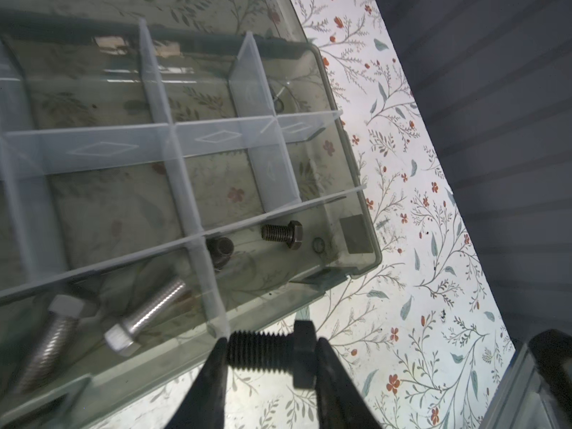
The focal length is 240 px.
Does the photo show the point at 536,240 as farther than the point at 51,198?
Yes

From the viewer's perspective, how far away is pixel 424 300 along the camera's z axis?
317 millimetres

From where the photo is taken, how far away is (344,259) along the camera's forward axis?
0.253m

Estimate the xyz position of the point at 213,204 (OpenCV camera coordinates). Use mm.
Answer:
(-61, -8, 199)

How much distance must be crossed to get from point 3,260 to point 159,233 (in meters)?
0.083

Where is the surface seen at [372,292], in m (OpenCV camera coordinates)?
(0.095, 0.081, 0.274)

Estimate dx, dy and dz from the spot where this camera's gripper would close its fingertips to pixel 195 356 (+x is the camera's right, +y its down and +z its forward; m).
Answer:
(-0.046, 0.026, 0.041)

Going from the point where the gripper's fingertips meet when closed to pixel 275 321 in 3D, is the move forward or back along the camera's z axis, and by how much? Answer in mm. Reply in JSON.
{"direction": "forward", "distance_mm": 63}

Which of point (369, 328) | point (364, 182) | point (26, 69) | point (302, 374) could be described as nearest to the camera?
point (302, 374)

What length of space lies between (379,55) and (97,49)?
35.5 centimetres

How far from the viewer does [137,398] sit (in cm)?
11.4

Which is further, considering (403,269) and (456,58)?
(456,58)

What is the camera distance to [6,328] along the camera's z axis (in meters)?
0.126

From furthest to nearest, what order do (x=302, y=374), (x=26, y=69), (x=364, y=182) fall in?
(x=364, y=182) → (x=26, y=69) → (x=302, y=374)

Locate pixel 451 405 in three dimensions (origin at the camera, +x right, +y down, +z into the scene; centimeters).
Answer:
(20.2, 21.9, 30.8)

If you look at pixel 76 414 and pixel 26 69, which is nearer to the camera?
pixel 76 414

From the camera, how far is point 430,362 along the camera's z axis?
30.2 centimetres

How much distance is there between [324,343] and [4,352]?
0.577ft

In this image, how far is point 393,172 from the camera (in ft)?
1.083

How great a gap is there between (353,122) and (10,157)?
0.304 m

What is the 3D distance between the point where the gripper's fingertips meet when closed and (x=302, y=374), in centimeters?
1.5

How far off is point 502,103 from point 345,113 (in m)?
0.233

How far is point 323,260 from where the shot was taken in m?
0.246

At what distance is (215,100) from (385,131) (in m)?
0.234

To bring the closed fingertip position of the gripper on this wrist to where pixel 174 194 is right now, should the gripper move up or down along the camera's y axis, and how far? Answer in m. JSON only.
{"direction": "up", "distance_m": 0.065}

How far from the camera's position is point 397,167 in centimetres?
33.6

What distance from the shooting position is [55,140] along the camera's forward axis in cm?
11.2
